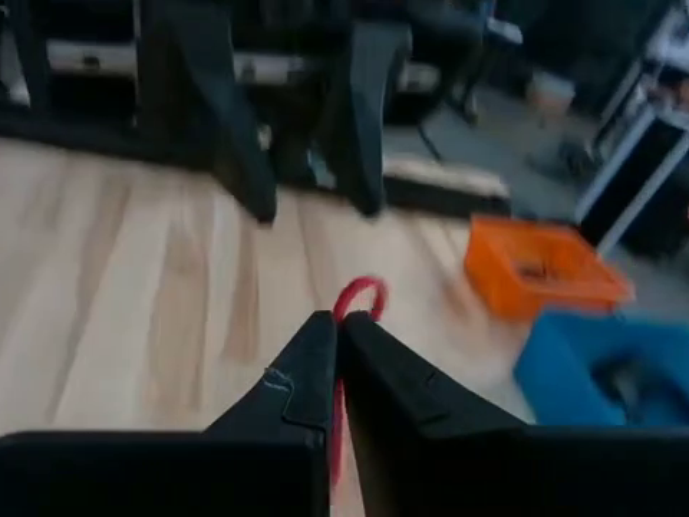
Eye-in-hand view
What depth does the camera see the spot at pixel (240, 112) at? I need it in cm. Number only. 15.4
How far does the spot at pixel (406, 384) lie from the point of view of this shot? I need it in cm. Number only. 7.1
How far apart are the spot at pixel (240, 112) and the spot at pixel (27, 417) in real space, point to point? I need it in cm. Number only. 23.3
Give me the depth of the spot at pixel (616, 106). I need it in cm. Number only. 399.1
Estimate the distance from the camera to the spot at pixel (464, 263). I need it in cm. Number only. 56.0
